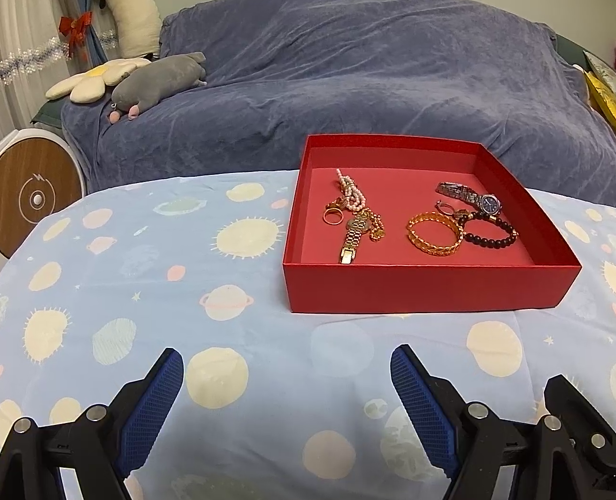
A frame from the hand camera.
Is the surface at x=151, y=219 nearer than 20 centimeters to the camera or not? No.
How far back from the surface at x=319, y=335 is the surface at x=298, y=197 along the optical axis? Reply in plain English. Subtracting the depth of the surface at x=319, y=335 from that of the surface at x=298, y=197 gives 6.0 centimeters.
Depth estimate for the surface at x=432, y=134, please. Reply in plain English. The distance between the lens and the surface at x=432, y=134 is 72.0 centimeters.
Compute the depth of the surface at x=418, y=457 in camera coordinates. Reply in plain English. The range from the camera to the surface at x=418, y=457 is 12.7 centimeters.
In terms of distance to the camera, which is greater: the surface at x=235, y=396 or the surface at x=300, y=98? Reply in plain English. Of the surface at x=235, y=396 and the surface at x=300, y=98, the camera is farther from the surface at x=300, y=98.
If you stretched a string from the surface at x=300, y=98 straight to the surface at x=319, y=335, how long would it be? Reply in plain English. The distance of the surface at x=300, y=98 from the surface at x=319, y=335 is about 76.2 centimeters.
